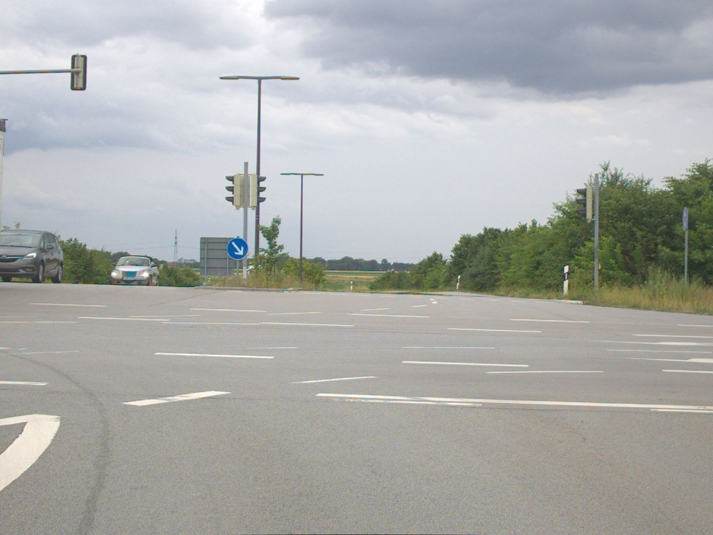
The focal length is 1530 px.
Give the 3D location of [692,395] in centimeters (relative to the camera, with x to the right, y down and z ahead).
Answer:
(334, 126, 1518)

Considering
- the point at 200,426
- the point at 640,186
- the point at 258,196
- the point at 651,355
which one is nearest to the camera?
the point at 200,426

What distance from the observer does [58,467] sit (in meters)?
9.68

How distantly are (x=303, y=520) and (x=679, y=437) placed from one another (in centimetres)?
480

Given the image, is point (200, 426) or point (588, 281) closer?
point (200, 426)

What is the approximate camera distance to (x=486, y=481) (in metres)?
9.70

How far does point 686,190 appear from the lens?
4975 centimetres

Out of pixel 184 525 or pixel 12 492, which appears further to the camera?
pixel 12 492

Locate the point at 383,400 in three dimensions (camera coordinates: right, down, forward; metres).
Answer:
(0.25, 1.21, 14.03)

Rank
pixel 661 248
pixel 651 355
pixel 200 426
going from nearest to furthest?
pixel 200 426, pixel 651 355, pixel 661 248

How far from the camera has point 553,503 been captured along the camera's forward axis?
8.96 metres

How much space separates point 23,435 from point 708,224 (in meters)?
40.2

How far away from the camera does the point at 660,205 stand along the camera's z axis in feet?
165

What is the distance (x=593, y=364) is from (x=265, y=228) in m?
23.9

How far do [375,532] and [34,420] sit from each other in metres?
4.64

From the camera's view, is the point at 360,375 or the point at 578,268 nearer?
the point at 360,375

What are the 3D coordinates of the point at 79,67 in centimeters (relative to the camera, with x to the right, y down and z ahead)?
(-797, -573, 4384)

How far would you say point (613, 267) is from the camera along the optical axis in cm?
4375

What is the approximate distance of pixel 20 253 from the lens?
4467 centimetres

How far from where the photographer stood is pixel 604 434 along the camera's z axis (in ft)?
39.7

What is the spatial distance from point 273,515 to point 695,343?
15.3m

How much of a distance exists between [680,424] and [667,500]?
379 cm

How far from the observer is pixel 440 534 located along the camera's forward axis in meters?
7.93
